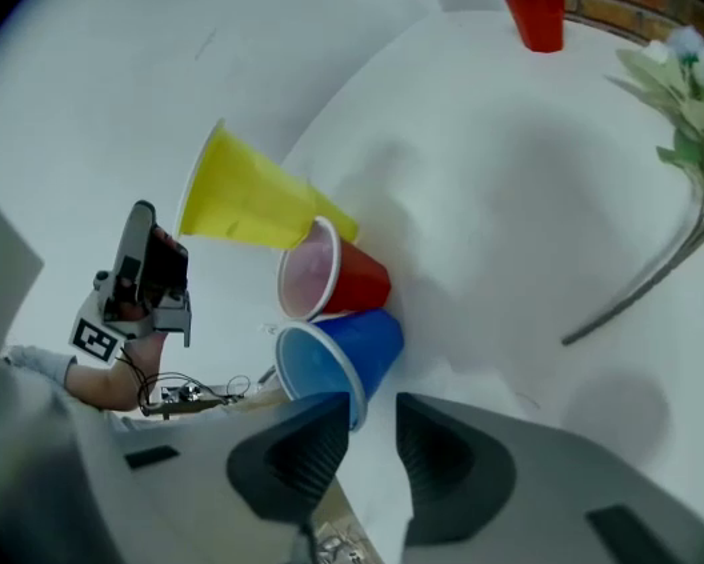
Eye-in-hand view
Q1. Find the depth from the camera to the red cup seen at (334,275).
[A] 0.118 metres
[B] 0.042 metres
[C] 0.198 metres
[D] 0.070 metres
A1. A

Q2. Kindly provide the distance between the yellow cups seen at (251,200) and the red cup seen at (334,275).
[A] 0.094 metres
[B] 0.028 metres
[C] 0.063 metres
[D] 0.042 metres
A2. C

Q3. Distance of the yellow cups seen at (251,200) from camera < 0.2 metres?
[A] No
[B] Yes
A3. B

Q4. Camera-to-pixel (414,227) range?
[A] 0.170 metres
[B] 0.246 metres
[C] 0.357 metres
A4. A

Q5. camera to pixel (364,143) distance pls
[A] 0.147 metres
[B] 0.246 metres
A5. B

